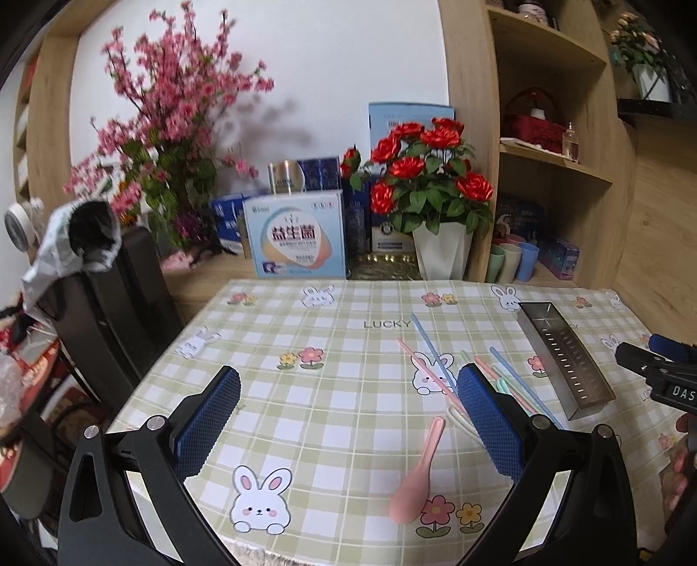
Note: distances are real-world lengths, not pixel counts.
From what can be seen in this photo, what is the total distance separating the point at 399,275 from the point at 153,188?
37.26 inches

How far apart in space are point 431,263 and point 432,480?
51.1cm

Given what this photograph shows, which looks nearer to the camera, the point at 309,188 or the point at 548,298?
the point at 548,298

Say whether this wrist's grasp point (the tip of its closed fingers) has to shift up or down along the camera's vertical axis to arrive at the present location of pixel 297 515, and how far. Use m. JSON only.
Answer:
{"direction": "down", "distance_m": 0.215}

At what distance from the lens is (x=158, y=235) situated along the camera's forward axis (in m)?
0.899

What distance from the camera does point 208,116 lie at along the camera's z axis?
80.4 centimetres

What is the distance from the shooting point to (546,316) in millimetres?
481

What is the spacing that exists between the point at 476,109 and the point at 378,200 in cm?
36.5

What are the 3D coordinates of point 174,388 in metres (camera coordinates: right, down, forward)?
(-0.299, 0.171, 0.374)

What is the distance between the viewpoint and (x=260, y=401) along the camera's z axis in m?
0.364

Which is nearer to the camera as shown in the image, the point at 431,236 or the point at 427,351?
the point at 427,351

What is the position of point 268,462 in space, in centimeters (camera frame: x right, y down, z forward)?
(-9.8, 21.7, 27.6)

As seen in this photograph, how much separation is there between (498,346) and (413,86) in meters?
0.841

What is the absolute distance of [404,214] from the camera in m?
0.584

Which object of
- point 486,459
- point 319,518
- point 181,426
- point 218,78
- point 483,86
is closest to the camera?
point 181,426

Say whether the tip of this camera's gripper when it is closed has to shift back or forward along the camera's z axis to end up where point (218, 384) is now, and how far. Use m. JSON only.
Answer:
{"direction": "back", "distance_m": 0.040}

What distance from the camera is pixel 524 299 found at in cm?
56.2

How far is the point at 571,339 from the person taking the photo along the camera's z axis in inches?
14.92

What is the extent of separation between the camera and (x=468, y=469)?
0.815ft

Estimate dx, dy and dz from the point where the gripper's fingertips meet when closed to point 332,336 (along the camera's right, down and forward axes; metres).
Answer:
(-0.026, 0.053, 0.367)

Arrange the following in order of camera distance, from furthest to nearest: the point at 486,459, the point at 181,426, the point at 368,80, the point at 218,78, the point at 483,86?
1. the point at 368,80
2. the point at 218,78
3. the point at 483,86
4. the point at 486,459
5. the point at 181,426

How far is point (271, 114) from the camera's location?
2.624 ft

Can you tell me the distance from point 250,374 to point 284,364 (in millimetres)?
60

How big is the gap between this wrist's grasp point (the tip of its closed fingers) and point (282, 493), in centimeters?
24.0

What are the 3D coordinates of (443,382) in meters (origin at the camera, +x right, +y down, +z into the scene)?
(0.151, 0.145, 0.380)

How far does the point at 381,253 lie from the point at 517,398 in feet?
2.134

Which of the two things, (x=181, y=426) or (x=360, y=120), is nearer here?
(x=181, y=426)
